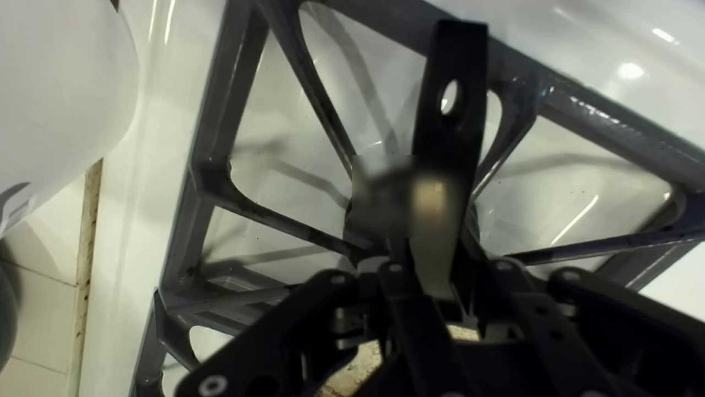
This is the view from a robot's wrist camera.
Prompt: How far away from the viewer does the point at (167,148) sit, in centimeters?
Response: Around 21.5 cm.

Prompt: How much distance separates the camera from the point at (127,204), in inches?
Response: Around 9.4 in.

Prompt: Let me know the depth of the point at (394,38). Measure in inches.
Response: Around 6.8 in.

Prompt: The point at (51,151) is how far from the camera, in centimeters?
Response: Around 15.2 cm.

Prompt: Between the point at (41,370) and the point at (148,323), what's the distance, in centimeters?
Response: Around 13.0 cm.

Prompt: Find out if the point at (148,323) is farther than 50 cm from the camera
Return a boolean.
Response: False

